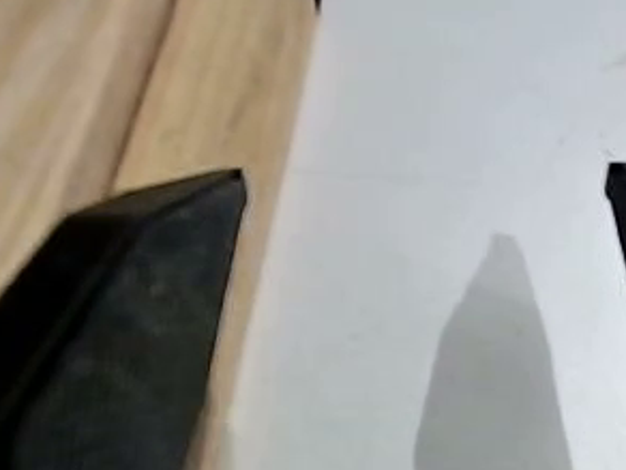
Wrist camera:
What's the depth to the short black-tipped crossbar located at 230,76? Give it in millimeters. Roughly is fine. 122 millimeters
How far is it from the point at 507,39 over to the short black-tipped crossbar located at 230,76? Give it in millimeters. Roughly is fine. 57 millimeters
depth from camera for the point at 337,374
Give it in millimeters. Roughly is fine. 112 millimeters
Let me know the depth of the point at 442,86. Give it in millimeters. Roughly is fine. 127 millimeters
